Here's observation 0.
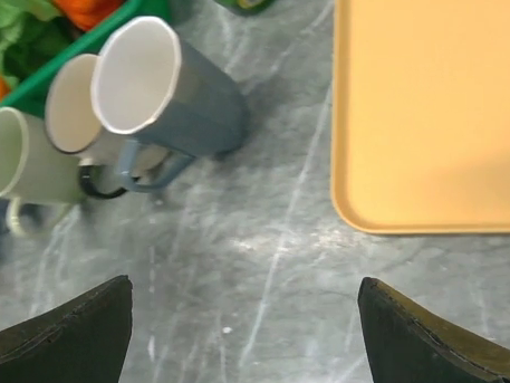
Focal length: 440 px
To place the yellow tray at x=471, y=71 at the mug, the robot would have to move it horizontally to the left in the image.
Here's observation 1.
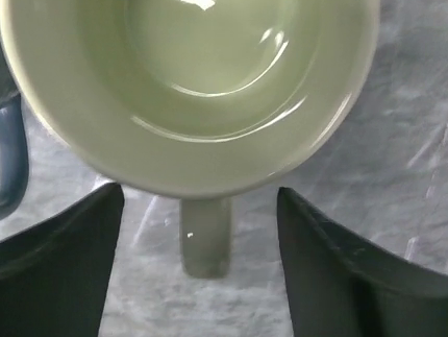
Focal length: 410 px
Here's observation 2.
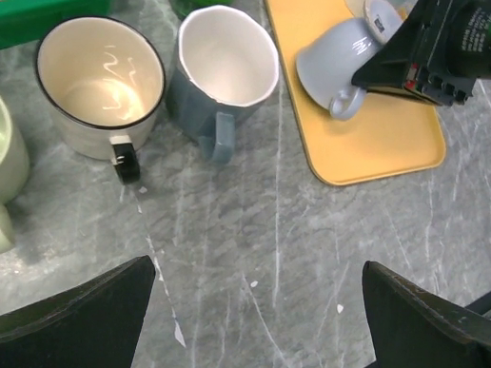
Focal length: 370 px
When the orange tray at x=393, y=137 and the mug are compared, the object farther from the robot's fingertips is the orange tray.
